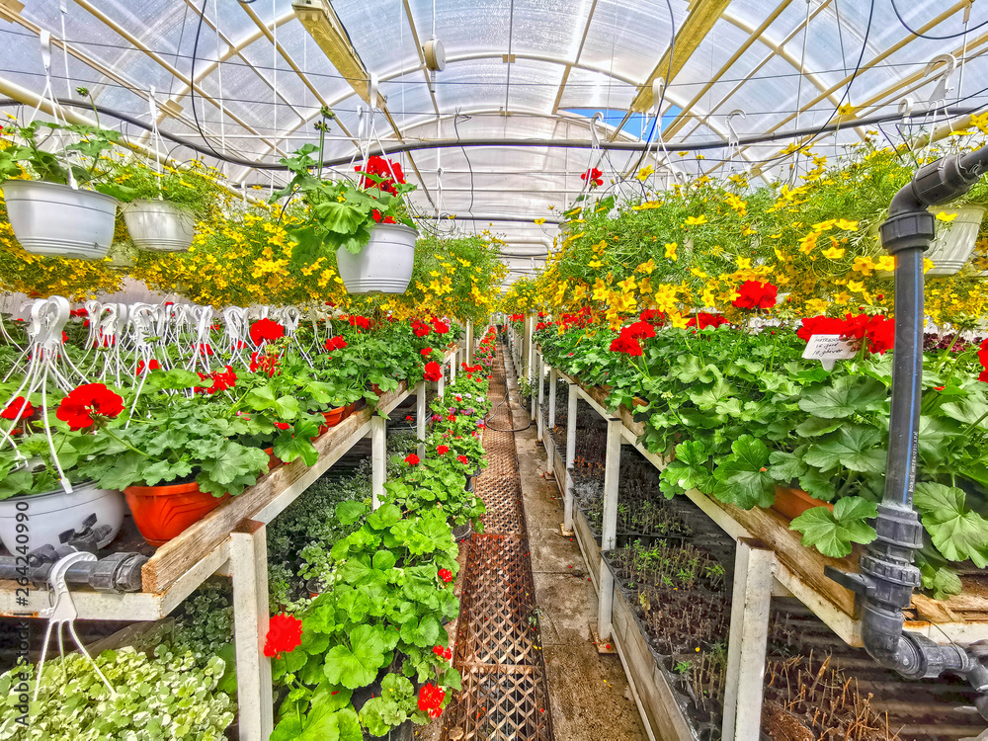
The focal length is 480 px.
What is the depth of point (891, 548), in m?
0.66
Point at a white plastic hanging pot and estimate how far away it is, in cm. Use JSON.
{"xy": [380, 261], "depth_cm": 120.9}
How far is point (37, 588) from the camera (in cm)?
81.2
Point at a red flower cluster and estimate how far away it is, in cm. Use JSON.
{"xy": [853, 330], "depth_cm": 89.6}
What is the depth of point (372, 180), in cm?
124.5
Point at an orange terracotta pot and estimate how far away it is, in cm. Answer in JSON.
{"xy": [169, 509], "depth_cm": 89.6}
